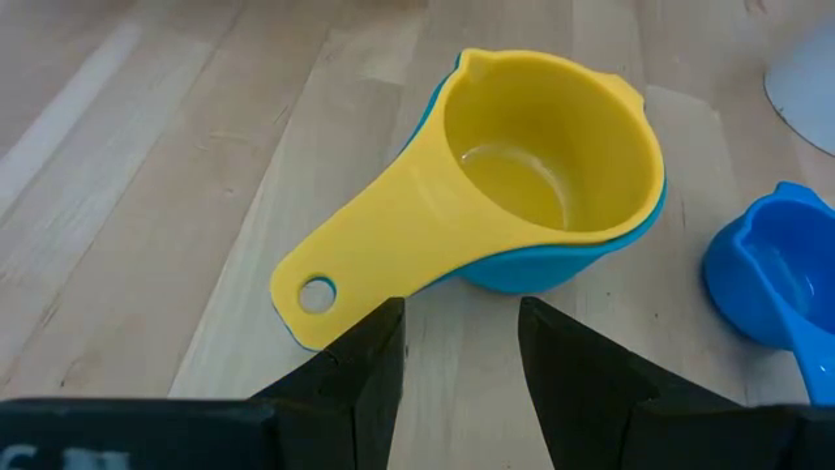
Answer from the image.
Which way should the yellow measuring cup at (548, 170) slide to reach the farther side edge of the photo, left or right? -> left
One statement says the light blue cup at (548, 266) is right of the image centre; another says it is left. Which should be accepted, the second or the first? -> the first
Gust hitting the yellow measuring cup at (548, 170) on its centre-facing side: would it move right or left in the photo? -> right
